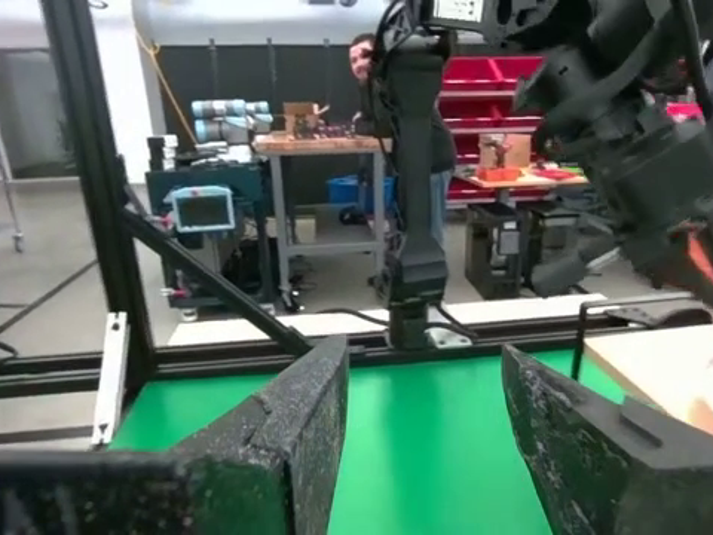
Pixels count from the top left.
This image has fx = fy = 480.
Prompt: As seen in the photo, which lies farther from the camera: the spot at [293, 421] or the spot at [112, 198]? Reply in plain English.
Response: In this photo, of the spot at [293, 421] and the spot at [112, 198], the more distant one is the spot at [112, 198].

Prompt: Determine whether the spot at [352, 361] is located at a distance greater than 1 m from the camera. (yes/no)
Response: no

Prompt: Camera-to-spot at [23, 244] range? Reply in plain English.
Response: The spot at [23, 244] appears at a camera distance of 3.824 m.

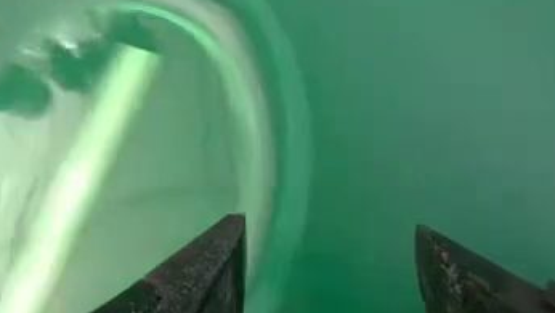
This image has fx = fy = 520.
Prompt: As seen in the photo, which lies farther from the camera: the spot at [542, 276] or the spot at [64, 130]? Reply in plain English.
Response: In this photo, of the spot at [542, 276] and the spot at [64, 130], the more distant one is the spot at [64, 130].

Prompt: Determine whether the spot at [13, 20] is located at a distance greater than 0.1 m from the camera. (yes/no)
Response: yes

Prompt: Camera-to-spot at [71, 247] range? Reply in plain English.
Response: The spot at [71, 247] appears at a camera distance of 0.151 m.

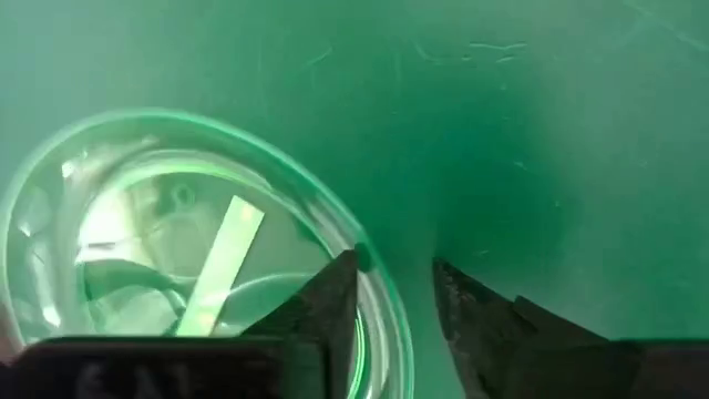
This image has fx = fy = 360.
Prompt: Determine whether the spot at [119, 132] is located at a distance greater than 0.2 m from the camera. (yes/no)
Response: no

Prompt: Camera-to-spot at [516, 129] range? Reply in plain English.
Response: The spot at [516, 129] appears at a camera distance of 0.089 m.

